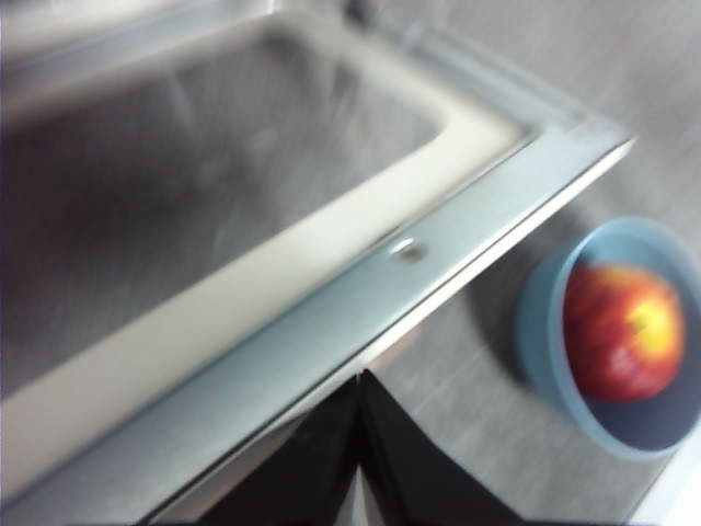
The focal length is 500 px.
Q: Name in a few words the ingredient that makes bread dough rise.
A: Yeast
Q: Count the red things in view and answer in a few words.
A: One red thing
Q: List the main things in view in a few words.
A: Metal-framed object, bowl, red and yellow fruit, black gripper
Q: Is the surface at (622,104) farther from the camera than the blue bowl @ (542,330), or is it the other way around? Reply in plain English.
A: Of the two, the surface at (622,104) and the blue bowl @ (542,330), the farther is the surface at (622,104).
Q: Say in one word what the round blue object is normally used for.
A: Serving
